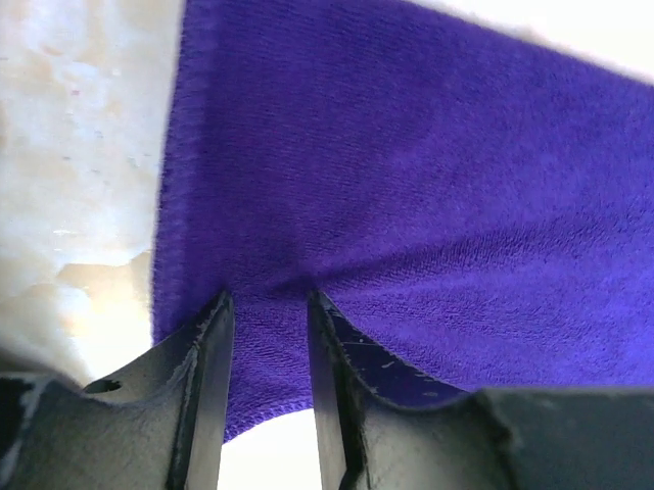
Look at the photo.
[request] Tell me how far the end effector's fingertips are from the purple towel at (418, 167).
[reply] ~67 mm
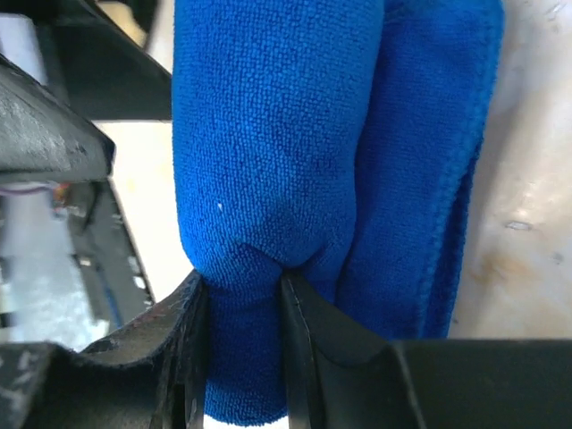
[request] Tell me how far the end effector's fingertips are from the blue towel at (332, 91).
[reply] ~75 mm
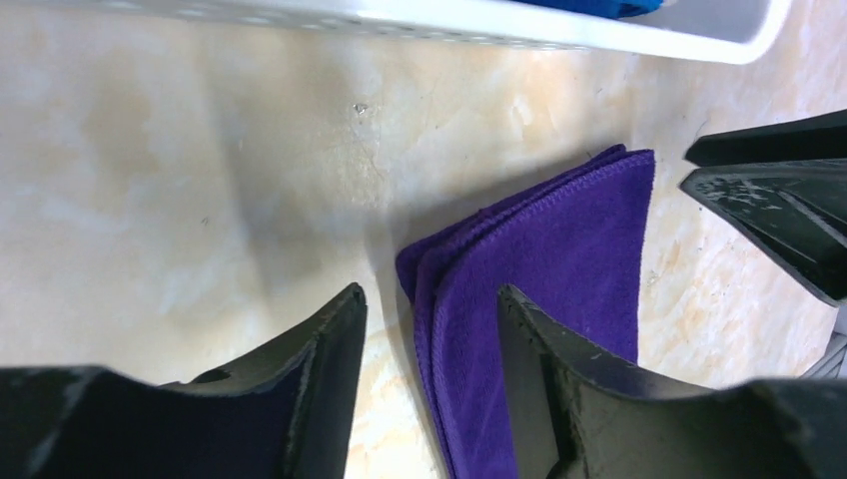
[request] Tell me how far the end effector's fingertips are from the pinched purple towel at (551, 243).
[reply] ~79 mm
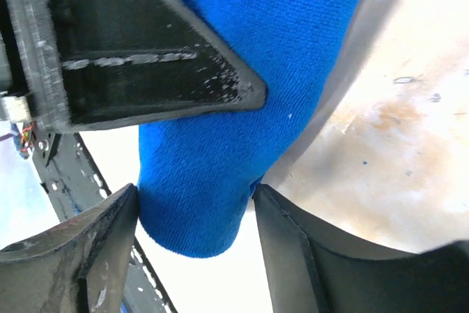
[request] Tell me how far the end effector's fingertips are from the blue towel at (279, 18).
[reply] ~84 mm
